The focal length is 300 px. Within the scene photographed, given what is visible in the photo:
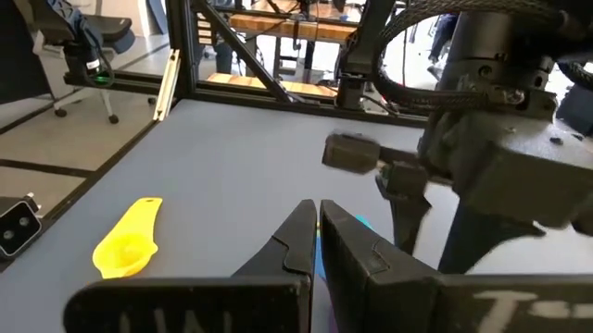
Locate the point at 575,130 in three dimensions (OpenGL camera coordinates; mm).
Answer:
(2737, 356, -2887)

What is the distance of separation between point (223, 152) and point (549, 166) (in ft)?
1.48

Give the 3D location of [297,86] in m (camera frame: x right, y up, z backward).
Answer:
(0.010, 0.206, -0.765)

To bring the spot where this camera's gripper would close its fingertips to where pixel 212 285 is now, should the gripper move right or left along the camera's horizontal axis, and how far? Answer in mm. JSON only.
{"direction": "left", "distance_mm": 20}

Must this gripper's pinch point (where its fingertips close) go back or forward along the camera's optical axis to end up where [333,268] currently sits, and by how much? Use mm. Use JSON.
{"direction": "back", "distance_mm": 26}

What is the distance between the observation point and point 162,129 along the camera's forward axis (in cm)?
55.8

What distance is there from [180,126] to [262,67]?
0.21m

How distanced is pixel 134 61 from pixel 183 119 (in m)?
3.36

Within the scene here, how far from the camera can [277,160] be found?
505 mm

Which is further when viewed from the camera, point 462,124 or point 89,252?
point 89,252

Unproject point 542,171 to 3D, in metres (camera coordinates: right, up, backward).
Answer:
(0.103, -0.002, -0.124)

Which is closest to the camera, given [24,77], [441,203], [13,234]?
[13,234]

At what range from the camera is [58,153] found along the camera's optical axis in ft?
6.68

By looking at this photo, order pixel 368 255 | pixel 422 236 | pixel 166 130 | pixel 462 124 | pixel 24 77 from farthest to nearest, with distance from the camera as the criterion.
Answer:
pixel 24 77 > pixel 166 130 > pixel 422 236 > pixel 462 124 > pixel 368 255

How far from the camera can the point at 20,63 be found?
2.44m

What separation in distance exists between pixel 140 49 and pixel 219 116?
381.7 centimetres

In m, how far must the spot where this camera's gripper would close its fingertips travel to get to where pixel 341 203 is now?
0.32

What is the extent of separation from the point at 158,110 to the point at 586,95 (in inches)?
151.00

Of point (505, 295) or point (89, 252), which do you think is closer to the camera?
point (505, 295)

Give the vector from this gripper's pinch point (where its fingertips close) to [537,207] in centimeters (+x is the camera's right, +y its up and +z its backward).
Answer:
(9.7, 0.1, -2.2)

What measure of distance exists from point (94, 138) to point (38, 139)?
376 millimetres

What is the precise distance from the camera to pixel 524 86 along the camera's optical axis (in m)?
0.16

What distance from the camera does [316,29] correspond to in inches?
62.08

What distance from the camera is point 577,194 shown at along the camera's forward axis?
124 mm

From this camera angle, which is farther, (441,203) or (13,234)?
(441,203)

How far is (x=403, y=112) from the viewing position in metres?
0.67

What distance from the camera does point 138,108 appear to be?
265.0cm
